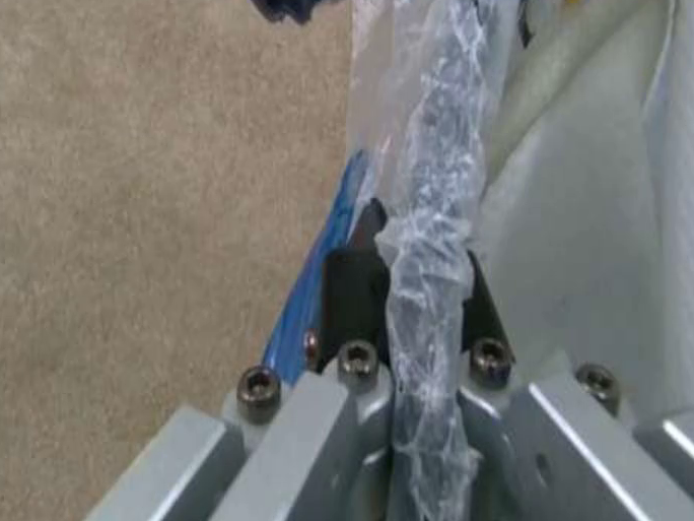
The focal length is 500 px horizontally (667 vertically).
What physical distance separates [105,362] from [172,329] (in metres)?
0.053

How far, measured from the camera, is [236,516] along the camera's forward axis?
0.217 ft

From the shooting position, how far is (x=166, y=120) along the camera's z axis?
0.476m

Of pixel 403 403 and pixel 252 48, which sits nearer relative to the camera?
pixel 403 403

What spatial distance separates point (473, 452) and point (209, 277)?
36.2 cm

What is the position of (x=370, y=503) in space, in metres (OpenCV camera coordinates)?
(0.005, 0.035, 0.097)

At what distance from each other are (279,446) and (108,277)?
38.0 cm

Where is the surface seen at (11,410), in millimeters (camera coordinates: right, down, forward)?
(-241, 81, 354)

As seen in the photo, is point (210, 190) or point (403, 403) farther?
point (210, 190)

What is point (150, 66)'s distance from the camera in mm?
497

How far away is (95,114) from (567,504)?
19.27 inches

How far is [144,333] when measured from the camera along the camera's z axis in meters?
0.397

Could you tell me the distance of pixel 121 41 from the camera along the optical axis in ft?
1.647

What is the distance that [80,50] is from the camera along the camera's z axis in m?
0.488

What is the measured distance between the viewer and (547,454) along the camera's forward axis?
8.1cm

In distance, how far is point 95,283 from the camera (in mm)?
403

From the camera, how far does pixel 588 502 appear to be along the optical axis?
73 millimetres

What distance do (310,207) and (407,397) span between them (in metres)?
0.385

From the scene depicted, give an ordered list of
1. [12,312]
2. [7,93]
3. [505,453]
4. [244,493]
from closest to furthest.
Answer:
[244,493] < [505,453] < [12,312] < [7,93]

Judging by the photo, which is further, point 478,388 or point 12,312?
point 12,312

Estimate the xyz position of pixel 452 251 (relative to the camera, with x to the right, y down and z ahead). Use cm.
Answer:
(2.1, -0.1, 10.1)

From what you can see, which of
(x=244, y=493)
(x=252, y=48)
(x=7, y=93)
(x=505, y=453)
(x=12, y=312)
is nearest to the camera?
(x=244, y=493)

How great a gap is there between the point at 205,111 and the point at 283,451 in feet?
1.494
